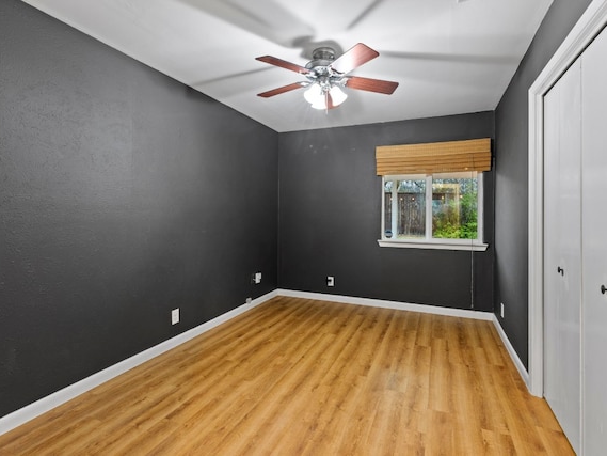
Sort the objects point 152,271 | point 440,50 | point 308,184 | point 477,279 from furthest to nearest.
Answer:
point 308,184 > point 477,279 > point 152,271 > point 440,50

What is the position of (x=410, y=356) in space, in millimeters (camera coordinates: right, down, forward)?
(947, 1132, 2699)

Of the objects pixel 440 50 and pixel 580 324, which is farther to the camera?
pixel 440 50

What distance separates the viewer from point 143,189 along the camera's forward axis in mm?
2638

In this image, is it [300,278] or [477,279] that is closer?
[477,279]

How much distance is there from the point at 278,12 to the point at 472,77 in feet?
6.07

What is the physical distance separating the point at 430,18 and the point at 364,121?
6.90 feet

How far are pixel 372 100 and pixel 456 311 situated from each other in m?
2.67

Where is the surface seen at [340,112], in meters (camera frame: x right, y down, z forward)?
(0.46, -1.40, 3.74)

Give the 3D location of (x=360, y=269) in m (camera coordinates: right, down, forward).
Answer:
(0.79, 0.58, 4.25)

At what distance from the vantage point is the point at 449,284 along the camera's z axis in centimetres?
376

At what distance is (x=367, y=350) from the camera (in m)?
2.82

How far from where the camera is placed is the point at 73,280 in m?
2.13

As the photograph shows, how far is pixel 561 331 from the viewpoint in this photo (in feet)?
5.67

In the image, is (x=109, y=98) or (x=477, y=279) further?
(x=477, y=279)

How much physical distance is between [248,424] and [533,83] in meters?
2.85

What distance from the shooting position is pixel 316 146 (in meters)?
4.46

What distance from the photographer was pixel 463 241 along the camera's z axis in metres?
3.68

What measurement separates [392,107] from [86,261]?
10.7ft

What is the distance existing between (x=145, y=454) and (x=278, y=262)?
3205 millimetres

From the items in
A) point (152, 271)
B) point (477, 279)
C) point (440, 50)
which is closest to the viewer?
point (440, 50)

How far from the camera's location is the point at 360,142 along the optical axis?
165 inches

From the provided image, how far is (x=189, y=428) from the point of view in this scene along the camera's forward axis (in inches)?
71.4
